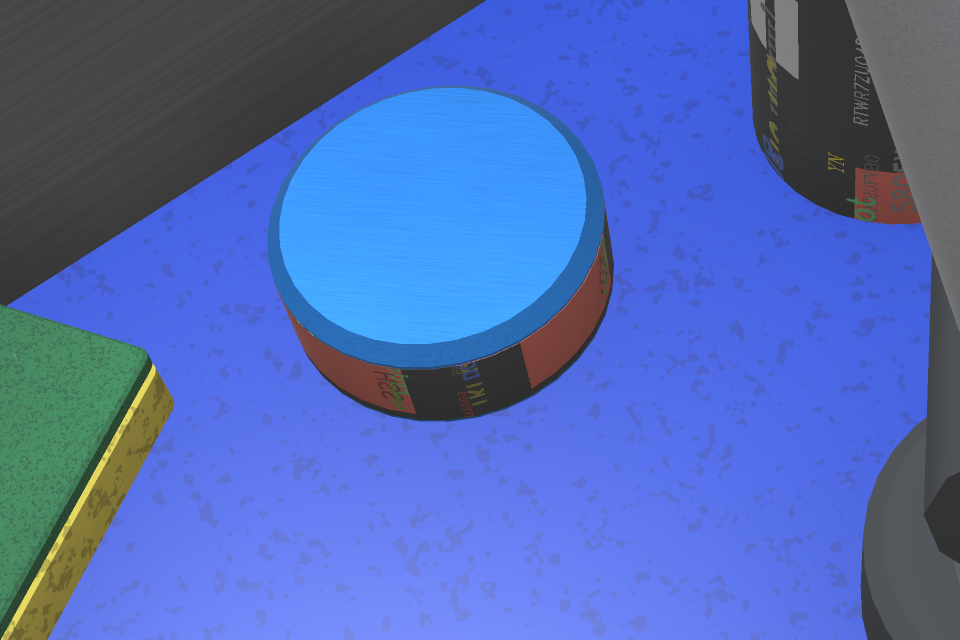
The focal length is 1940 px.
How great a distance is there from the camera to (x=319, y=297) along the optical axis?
0.470 m

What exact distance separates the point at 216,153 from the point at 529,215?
106 mm

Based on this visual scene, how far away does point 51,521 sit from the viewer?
458mm

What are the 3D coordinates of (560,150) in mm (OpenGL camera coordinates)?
(20, 42, -483)

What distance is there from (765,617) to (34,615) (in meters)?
0.172

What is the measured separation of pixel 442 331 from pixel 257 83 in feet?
0.351

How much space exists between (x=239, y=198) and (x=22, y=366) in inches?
3.29

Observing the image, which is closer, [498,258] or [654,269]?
[498,258]

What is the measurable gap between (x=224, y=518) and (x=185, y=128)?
0.358 ft

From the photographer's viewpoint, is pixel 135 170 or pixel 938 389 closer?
pixel 938 389

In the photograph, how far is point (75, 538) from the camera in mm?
469

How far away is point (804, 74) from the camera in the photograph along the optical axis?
457 mm

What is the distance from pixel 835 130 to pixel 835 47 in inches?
1.22

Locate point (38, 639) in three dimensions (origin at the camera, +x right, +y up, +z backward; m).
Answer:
(-0.106, -0.077, -0.465)

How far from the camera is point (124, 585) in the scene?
47.6cm

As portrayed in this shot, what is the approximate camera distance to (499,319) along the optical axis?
1.506 feet

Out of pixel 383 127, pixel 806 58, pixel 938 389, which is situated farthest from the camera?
pixel 383 127

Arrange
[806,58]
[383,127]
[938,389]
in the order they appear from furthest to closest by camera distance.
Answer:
[383,127]
[806,58]
[938,389]

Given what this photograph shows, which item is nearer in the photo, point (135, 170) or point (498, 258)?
point (498, 258)

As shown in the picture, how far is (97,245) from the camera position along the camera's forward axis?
53.2cm

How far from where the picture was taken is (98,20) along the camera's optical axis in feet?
1.561

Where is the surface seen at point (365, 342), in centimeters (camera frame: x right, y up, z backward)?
(-2.7, -0.5, -46.2)

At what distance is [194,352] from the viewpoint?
509 millimetres
